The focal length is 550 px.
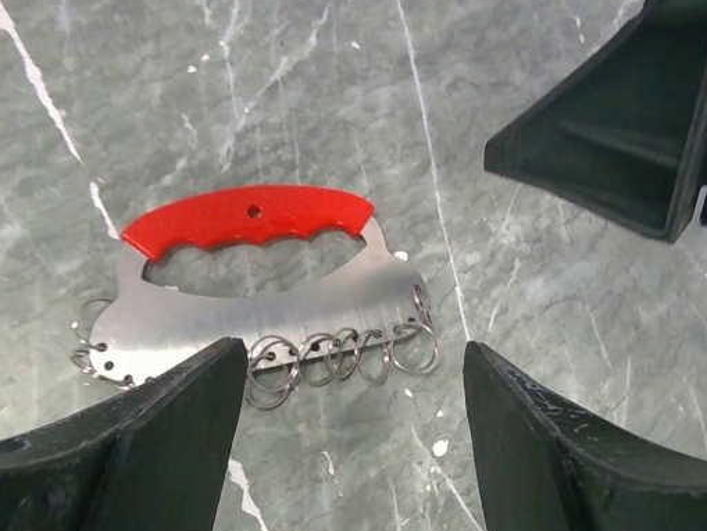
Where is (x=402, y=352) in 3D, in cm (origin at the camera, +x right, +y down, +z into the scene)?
(2.3, 4.2, 25.8)

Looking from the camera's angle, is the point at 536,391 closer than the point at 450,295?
Yes

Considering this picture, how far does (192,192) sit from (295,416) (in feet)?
0.38

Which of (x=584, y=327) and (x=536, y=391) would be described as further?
(x=584, y=327)

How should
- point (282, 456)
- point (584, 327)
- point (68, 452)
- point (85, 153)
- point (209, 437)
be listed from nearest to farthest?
point (68, 452), point (209, 437), point (282, 456), point (85, 153), point (584, 327)

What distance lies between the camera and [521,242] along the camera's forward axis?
29.5 centimetres

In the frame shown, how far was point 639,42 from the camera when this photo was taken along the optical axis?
0.16 meters

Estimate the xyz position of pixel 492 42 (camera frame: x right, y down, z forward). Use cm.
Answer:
(8.8, -14.0, 34.4)

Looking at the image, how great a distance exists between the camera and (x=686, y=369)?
29.1cm

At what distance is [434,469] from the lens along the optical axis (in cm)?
24.2

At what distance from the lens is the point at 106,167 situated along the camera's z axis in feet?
0.85

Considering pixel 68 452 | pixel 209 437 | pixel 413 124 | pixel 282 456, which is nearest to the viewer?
pixel 68 452

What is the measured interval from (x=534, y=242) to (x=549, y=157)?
113 millimetres

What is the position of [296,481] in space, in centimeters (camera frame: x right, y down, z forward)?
(-2.4, 9.2, 22.8)

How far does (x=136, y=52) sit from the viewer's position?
0.934ft

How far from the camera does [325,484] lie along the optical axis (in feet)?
0.76

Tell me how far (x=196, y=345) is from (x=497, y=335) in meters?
0.15

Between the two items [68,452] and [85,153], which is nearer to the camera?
[68,452]

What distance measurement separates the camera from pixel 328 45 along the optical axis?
313 mm

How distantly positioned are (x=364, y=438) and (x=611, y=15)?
33.8cm

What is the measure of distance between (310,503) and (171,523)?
14.0 cm

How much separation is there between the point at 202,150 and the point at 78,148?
0.06m

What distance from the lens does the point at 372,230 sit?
275mm
